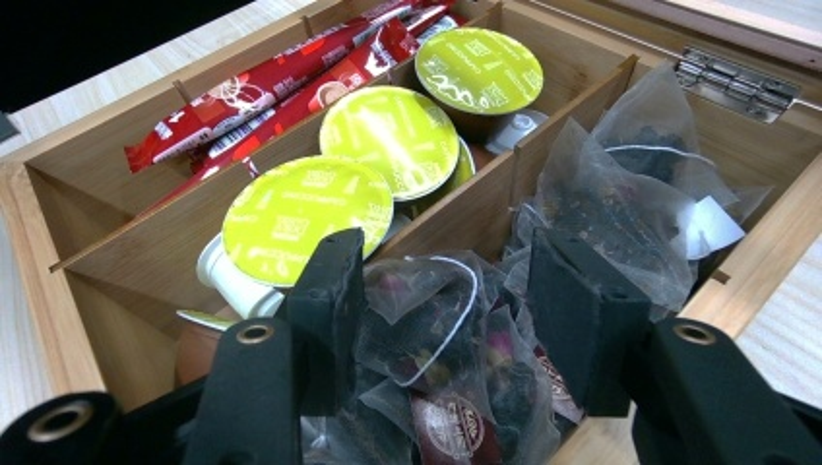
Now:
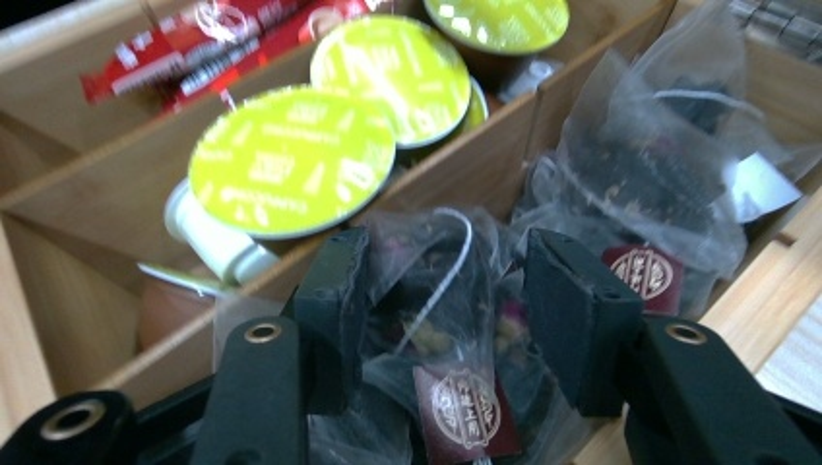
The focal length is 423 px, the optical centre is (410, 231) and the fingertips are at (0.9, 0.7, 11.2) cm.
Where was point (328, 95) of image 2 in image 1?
[336, 162]
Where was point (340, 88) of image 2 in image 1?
[345, 154]
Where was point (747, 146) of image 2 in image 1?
[702, 189]
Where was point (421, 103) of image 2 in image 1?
[416, 162]
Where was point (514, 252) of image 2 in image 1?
[501, 289]
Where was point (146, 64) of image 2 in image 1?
[179, 135]
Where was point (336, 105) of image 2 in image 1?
[342, 170]
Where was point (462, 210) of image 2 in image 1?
[455, 254]
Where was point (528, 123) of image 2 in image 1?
[510, 175]
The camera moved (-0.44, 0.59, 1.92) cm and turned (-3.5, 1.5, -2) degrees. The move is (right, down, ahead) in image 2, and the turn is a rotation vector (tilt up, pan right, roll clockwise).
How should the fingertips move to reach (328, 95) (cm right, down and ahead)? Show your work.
Same point in image 1: (336, 162)
Lens distortion: small
Without the rotation = (336, 162) rotated by (3.5, -1.5, 2) degrees = (327, 132)
Disparity in y = 132 - 95 = 37 px
Pixels from centre = 132 - 231 = -99 px
Depth = (focal length * move down - pixels from centre * move ahead) / disparity = (423 * 0.59 - (-99) * 1.92) / 37 = (249.57 - (-190.08)) / 37 = 439.65 / 37 = 11.9 cm
Right of the camera = (x - centre x) * depth / focal length = (328 - 410) * 11.9 / 423 = -2.3 cm
Down from the camera = (y - centre y) * depth / focal length = (95 - 231) * 11.9 / 423 = -3.8 cm
From the fingertips = (right, down, depth) - fingertips = (-2.3, -3.8, 11.9) - (0.9, 0.7, 11.2) = (-3.2, -4.5, 0.7) cm
Between the fingers? no
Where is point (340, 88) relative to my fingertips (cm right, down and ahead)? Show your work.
Same point in image 1: (345, 154)
Lens distortion: small
Without the rotation = (345, 154) rotated by (3.5, -1.5, 2) degrees = (336, 124)
Disparity in y = 124 - 88 = 36 px
Pixels from centre = 124 - 231 = -107 px
Depth = (focal length * move down - pixels from centre * move ahead) / disparity = (423 * 0.59 - (-107) * 1.92) / 36 = (249.57 - (-205.44)) / 36 = 455.01 / 36 = 12.6 cm
Right of the camera = (x - centre x) * depth / focal length = (340 - 410) * 12.6 / 423 = -2.1 cm
Down from the camera = (y - centre y) * depth / focal length = (88 - 231) * 12.6 / 423 = -4.3 cm
From the fingertips = (right, down, depth) - fingertips = (-2.1, -4.3, 12.6) - (0.9, 0.7, 11.2) = (-3.0, -5.0, 1.4) cm
Between the fingers? no
